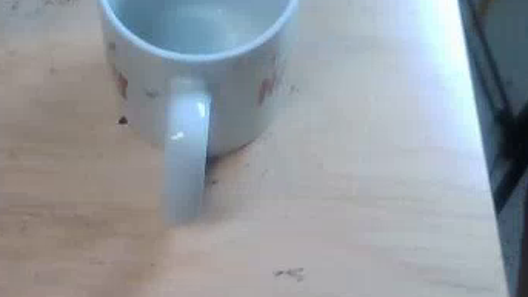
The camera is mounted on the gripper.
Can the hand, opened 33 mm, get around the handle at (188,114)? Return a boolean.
True

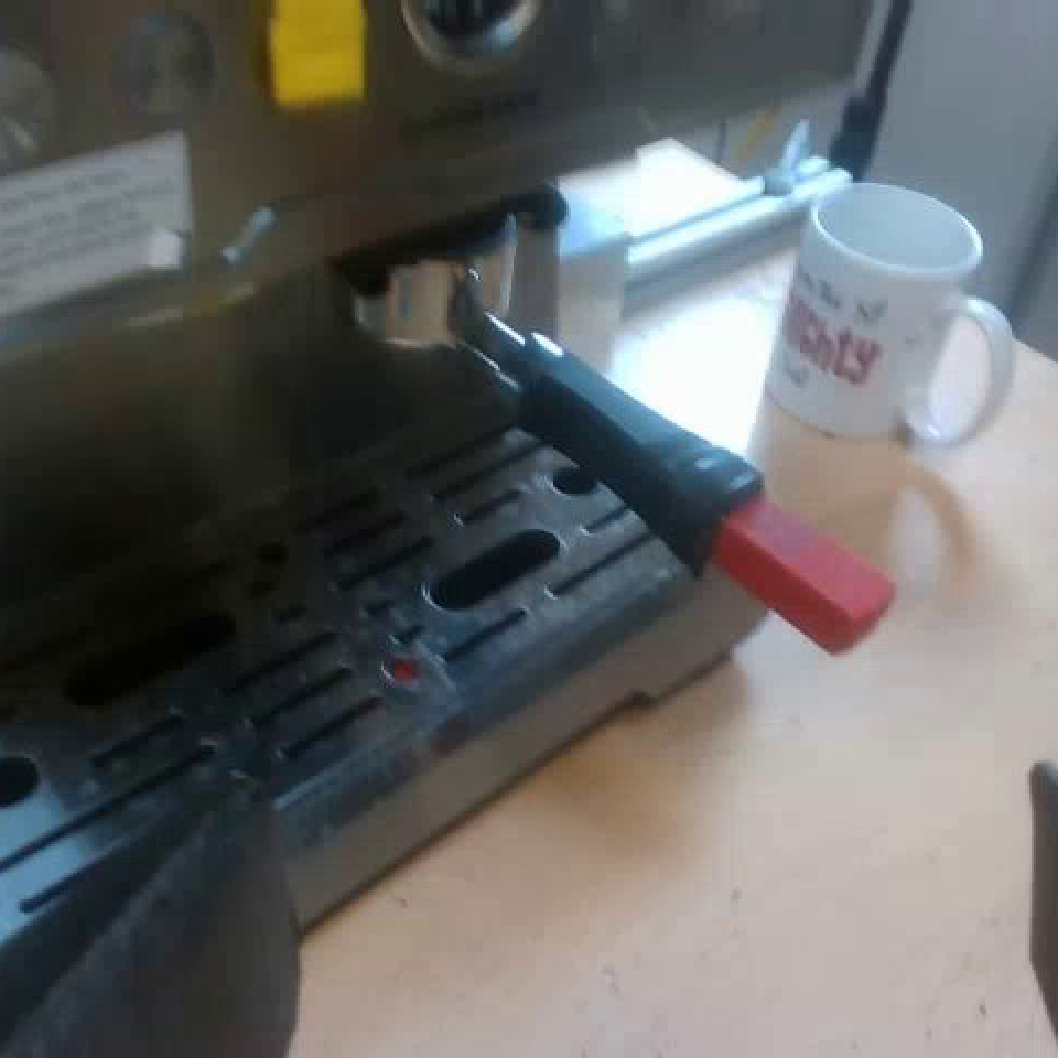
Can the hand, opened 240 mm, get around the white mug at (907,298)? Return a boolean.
True

